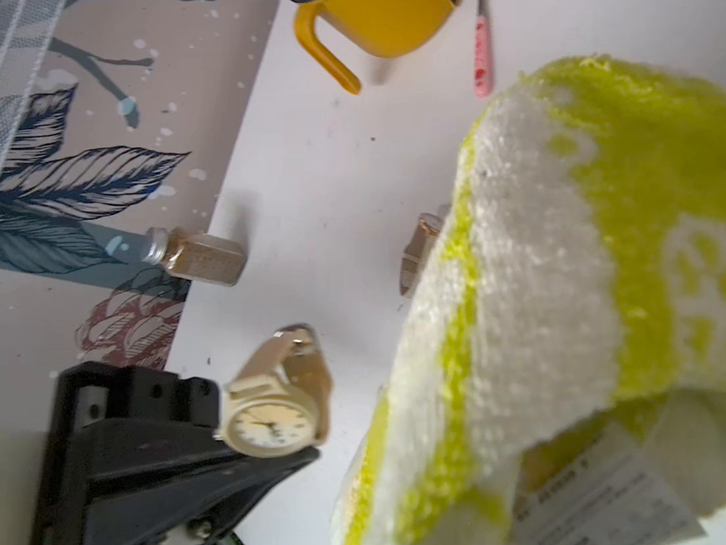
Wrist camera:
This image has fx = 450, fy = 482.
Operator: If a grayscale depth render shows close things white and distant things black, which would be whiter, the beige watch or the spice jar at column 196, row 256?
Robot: the beige watch
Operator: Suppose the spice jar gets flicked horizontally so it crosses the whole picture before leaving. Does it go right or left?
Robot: right
